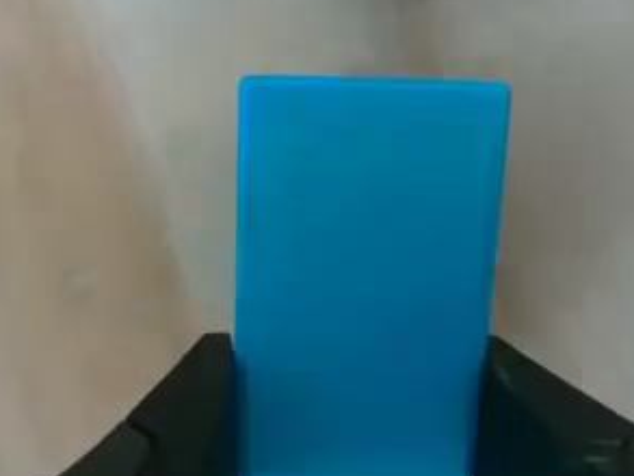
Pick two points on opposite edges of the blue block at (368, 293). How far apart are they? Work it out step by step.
Physical span ≈ 3.3 cm
Edge pixels: (238, 286), (489, 301)
Apparent span = √((489 - 238)² + (301 - 286)²) = 251 px
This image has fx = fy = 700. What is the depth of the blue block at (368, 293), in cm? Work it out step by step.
Distance = focal length · physical span / apparent span = 700 · 3.3 / 251 = 9.2 cm
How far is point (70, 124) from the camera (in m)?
0.108
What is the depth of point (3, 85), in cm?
10.5
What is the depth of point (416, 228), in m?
0.090
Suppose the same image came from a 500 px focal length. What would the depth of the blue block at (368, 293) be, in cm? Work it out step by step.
Distance = focal length · physical span / apparent span = 500 · 3.3 / 251 = 6.6 cm
